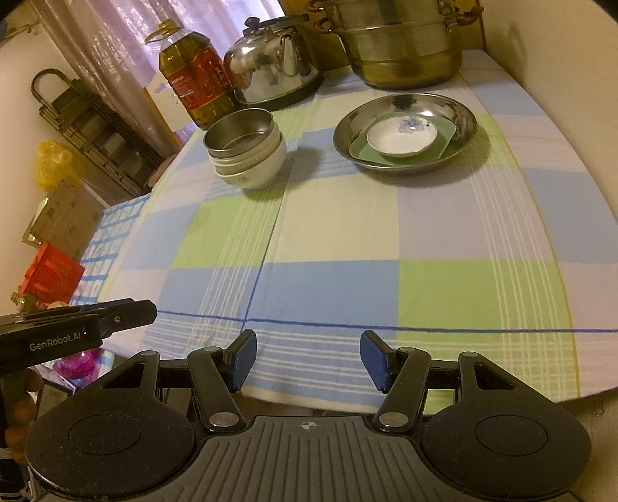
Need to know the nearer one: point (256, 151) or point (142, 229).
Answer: The nearer one is point (256, 151).
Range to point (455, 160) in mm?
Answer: 341 mm, roughly.
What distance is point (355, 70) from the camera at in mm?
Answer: The camera is 534 mm from point (355, 70).
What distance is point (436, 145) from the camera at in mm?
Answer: 351 mm or so.
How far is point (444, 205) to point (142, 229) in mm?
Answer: ~583 mm
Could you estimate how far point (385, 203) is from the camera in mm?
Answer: The depth is 347 mm.
